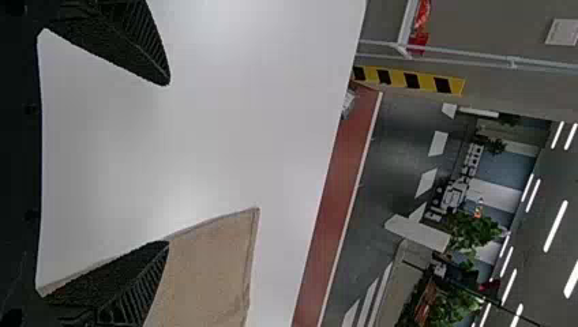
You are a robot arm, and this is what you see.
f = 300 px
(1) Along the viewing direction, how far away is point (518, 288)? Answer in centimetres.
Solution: roughly 755.5 cm
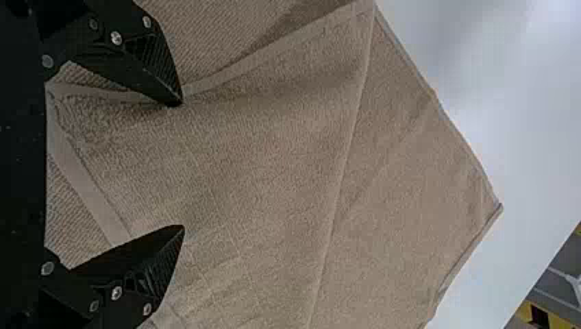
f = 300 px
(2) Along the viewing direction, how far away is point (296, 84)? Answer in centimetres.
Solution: roughly 22.2 cm
